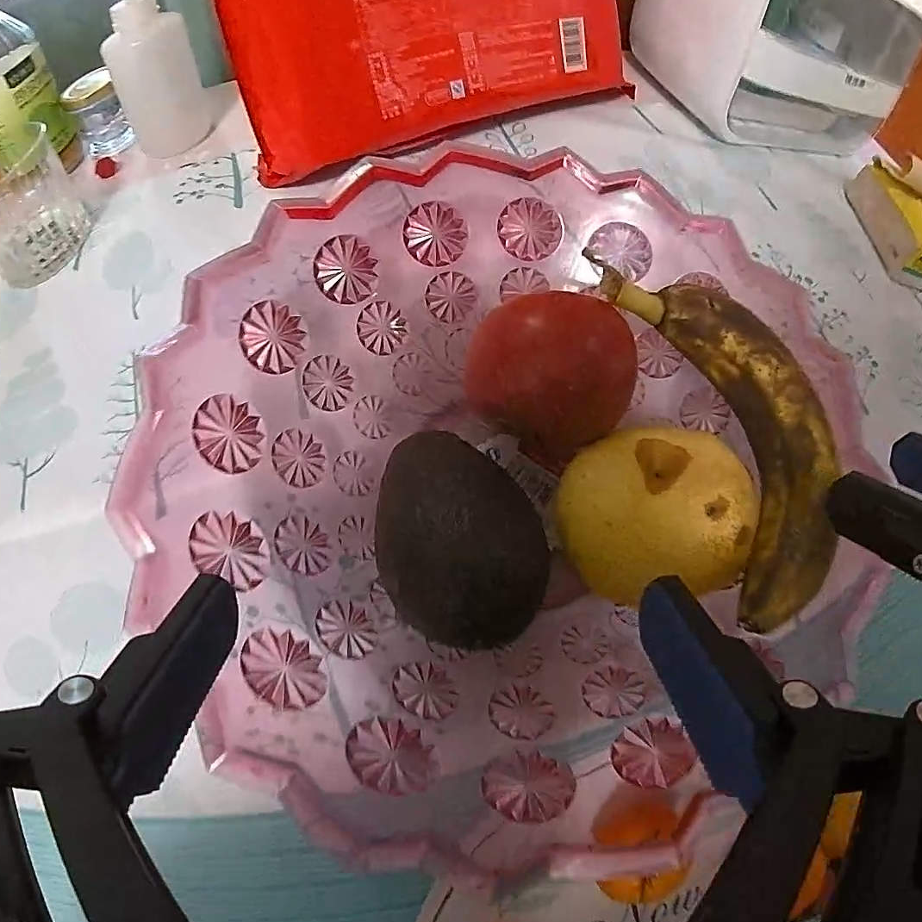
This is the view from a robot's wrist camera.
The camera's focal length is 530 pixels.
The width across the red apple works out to 6.1 cm.
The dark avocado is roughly 5.8 cm across.
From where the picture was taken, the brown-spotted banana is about 16.4 cm away.
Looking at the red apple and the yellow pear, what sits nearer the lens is the yellow pear.
